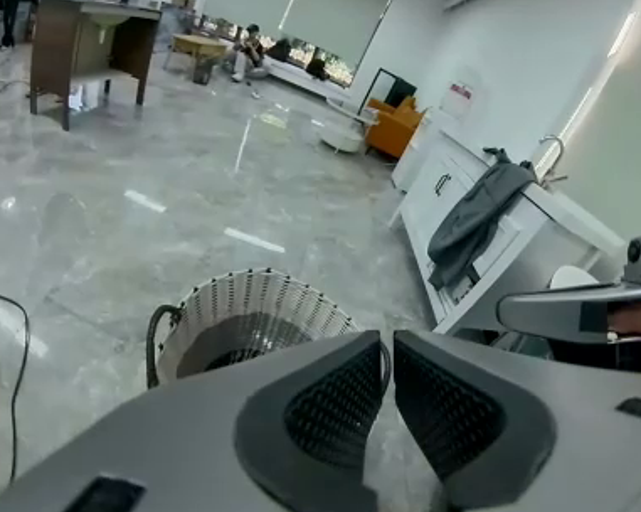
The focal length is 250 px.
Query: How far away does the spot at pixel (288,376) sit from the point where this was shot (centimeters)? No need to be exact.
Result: approximately 8 centimeters
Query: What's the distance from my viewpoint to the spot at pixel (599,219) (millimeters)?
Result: approximately 722 millimeters
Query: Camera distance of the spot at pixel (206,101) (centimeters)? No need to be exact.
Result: approximately 224 centimeters
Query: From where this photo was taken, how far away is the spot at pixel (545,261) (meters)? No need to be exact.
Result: approximately 0.64 meters
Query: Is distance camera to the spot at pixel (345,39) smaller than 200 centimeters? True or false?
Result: false
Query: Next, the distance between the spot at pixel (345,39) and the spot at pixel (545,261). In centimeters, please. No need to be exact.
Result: approximately 494 centimeters
